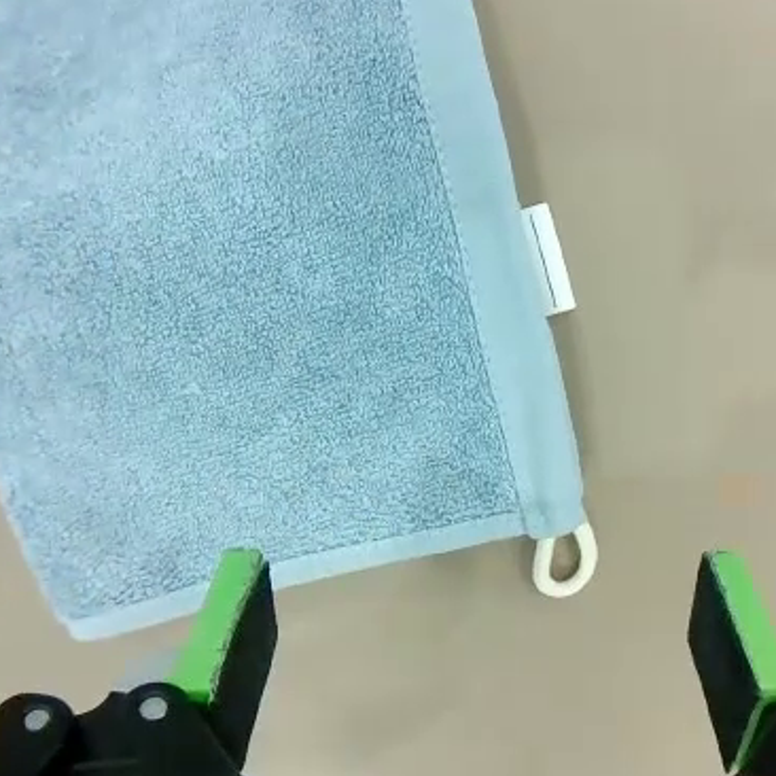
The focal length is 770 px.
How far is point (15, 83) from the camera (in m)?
0.191
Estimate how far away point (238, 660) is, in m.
0.115
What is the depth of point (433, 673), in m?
0.231
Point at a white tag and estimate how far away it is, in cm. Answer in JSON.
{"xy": [550, 263], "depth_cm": 21.0}
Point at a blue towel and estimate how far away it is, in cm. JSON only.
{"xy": [215, 187], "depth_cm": 20.0}
